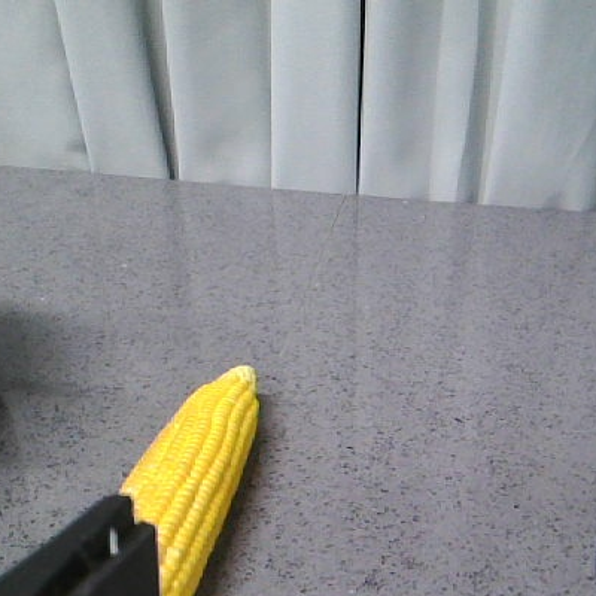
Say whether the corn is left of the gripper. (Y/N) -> Y
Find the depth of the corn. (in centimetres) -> 33
